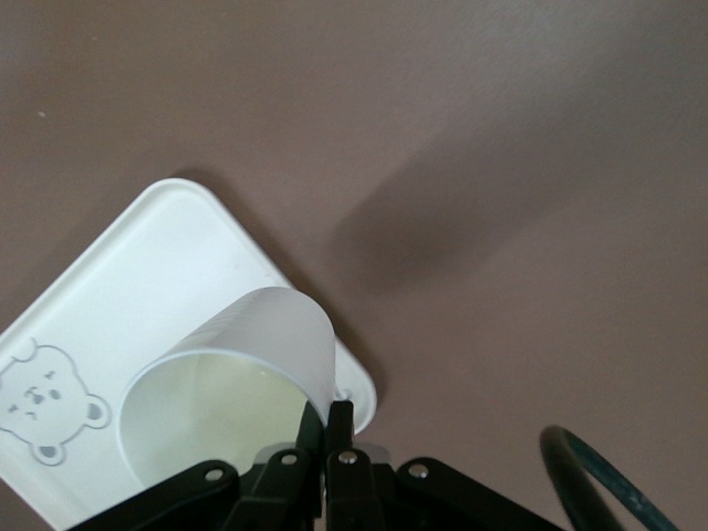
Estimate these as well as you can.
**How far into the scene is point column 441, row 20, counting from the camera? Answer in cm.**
Maybe 24.7cm.

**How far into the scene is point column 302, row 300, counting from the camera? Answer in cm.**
Maybe 21.0cm.

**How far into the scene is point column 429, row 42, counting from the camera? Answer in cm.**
Maybe 25.0cm.

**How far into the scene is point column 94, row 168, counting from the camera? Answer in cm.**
Maybe 29.4cm.

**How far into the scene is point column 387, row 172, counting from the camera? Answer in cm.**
Maybe 27.1cm.

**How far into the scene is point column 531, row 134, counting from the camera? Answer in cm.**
Maybe 25.5cm.

